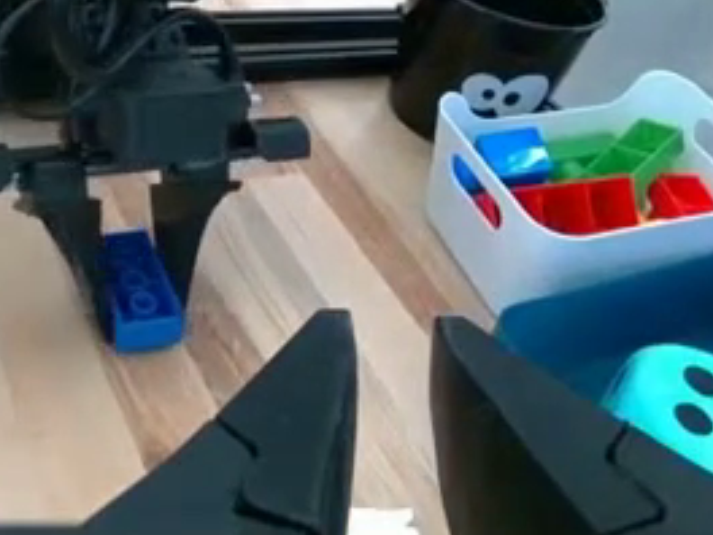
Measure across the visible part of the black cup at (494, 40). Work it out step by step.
Real size ≈ 12.2 cm
Edges: (403, 32), (578, 49)
Apparent size = √((578 - 403)² + (49 - 32)²) = 176 px
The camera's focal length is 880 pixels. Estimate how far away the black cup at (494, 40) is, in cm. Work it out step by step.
Depth = focal length · real size / apparent size = 880 · 12.2 / 176 = 61.0 cm
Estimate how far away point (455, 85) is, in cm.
61.9
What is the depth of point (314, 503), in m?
0.062
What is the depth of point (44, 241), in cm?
47.2
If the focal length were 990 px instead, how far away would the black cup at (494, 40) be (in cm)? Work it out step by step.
Depth = focal length · real size / apparent size = 990 · 12.2 / 176 = 68.6 cm
